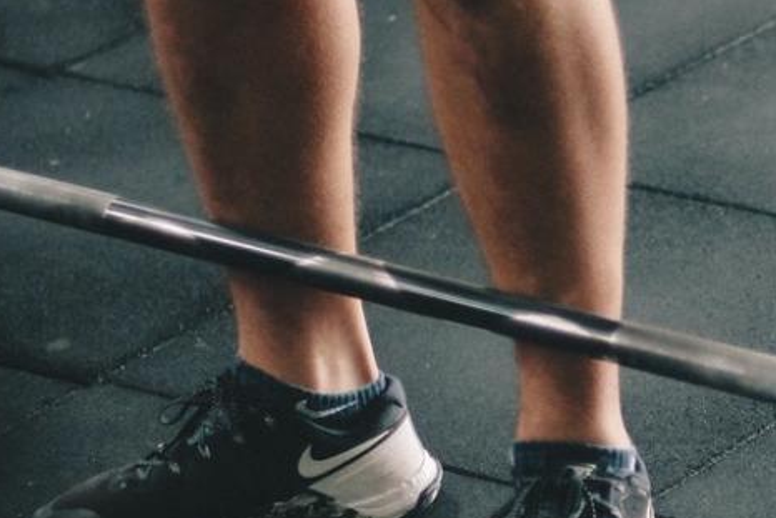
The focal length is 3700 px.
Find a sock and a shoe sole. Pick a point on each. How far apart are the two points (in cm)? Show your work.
Sock: at (307, 398), depth ≈ 241.6 cm
Shoe sole: at (303, 510), depth ≈ 245.5 cm
Difference in the image plane ≈ 7.5 cm
Depth difference = 245.5 - 241.6 = 3.9 cm
Distance = √(difference in the image plane² + depth difference²) = √(7.5² + 3.9²) = 8.5 cm
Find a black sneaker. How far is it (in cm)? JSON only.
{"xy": [233, 485], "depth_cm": 242.3}
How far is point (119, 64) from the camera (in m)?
3.335
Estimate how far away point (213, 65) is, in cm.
233.1
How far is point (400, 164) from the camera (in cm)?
307.5
